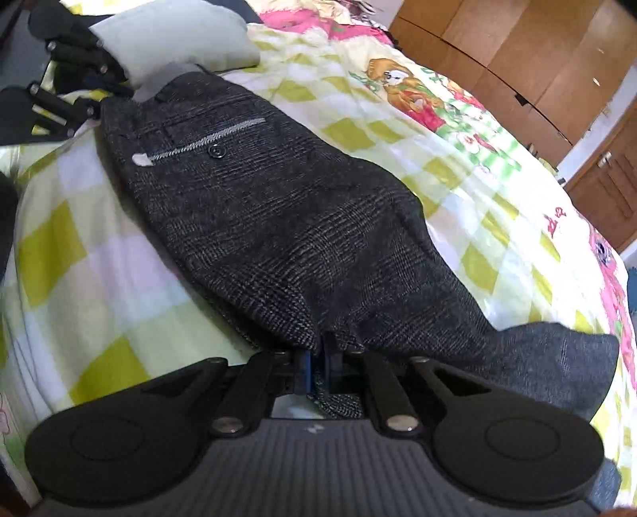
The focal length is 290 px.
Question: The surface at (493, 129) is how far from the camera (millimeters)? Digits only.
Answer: 773

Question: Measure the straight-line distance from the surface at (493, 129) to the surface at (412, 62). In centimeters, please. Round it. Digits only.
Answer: 41

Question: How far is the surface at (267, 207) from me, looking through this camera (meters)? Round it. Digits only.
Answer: 0.19

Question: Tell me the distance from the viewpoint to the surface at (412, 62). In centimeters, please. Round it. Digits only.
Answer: 90

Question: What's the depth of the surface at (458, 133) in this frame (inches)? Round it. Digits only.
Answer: 21

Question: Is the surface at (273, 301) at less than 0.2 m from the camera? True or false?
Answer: true

